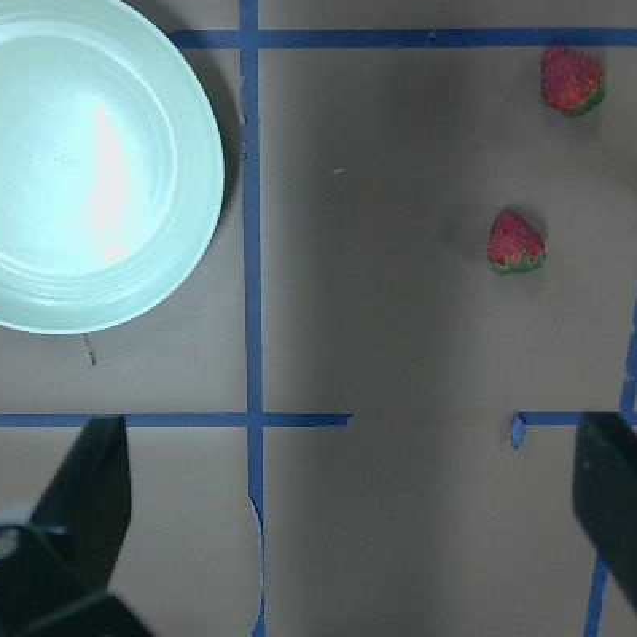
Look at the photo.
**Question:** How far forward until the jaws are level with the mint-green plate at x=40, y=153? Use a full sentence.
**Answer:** The approach-axis offset between the TCP and the mint-green plate is 272 millimeters.

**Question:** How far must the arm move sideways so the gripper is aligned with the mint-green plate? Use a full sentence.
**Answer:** The horizontal offset in the image from the tool tip to the mint-green plate is 162 millimeters to the left.

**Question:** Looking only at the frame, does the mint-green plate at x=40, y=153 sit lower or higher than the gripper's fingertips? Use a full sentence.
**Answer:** The mint-green plate at x=40, y=153 is higher in the frame.

